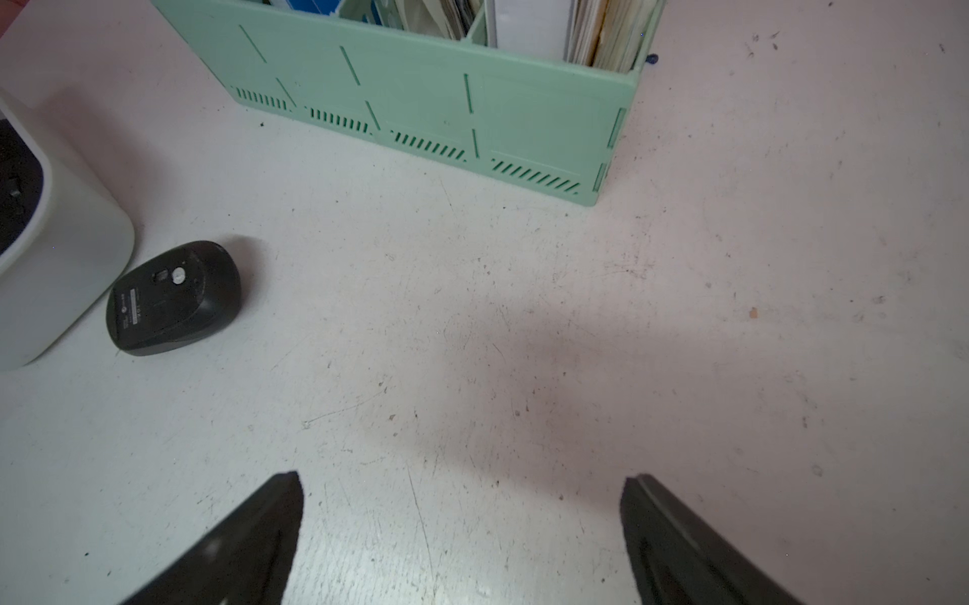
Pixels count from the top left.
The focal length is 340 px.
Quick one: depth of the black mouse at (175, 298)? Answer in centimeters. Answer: About 21.9 cm from the camera.
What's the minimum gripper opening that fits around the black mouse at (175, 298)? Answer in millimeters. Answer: I'd put it at 60 mm.
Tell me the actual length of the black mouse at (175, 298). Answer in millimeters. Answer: 93 mm end to end.
